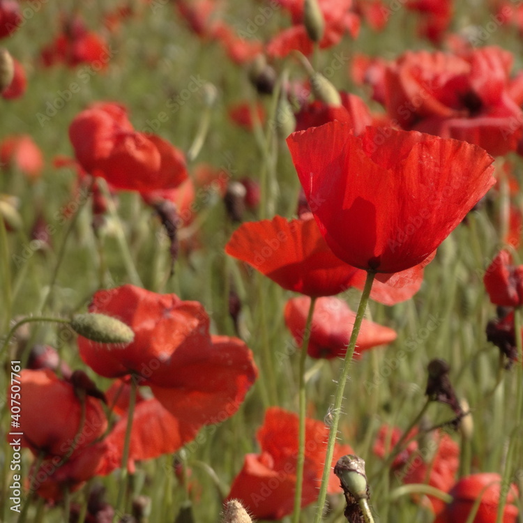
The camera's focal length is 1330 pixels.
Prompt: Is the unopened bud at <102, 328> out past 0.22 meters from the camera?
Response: Yes

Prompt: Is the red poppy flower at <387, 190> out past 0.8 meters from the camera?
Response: No

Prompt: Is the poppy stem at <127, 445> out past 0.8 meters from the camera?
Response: No

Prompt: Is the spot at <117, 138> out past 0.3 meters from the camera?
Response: Yes

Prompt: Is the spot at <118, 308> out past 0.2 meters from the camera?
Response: Yes

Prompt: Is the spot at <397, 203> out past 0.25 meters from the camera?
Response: Yes

